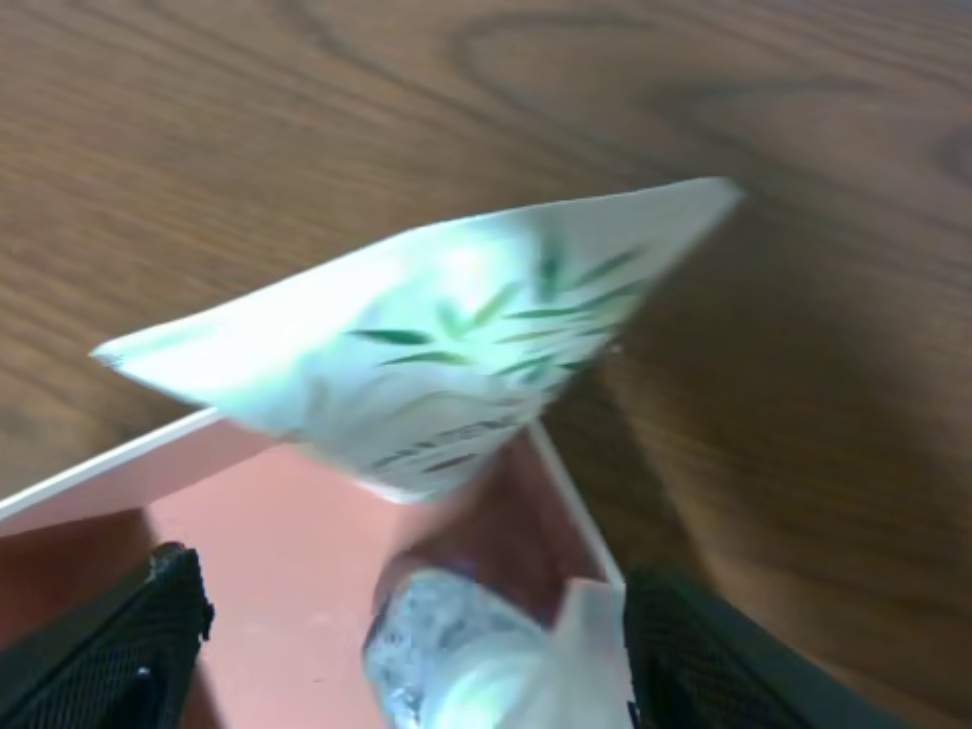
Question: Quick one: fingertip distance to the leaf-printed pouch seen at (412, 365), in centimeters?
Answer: around 3.5 cm

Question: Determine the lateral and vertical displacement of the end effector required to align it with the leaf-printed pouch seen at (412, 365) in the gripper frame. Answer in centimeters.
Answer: right: 0.1 cm, up: 2.8 cm

